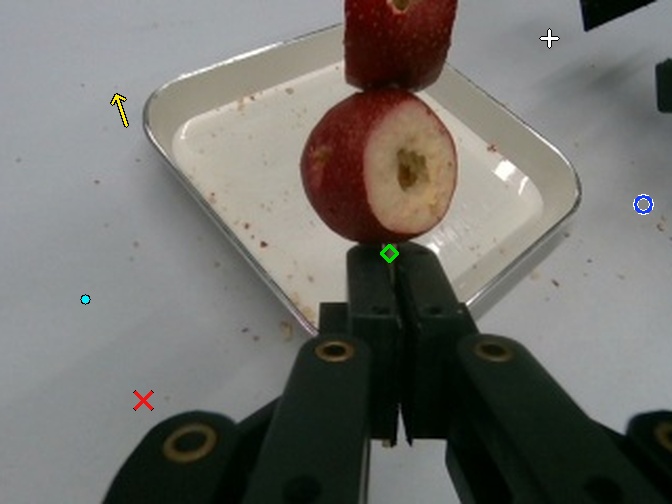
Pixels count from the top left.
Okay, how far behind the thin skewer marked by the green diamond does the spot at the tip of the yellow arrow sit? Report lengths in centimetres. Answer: 10.9 centimetres
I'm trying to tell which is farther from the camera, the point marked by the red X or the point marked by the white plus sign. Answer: the point marked by the white plus sign
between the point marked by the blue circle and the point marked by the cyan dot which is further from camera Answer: the point marked by the blue circle
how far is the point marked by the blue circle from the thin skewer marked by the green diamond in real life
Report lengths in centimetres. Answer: 19.5 centimetres
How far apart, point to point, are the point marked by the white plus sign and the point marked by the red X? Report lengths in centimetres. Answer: 32.4 centimetres
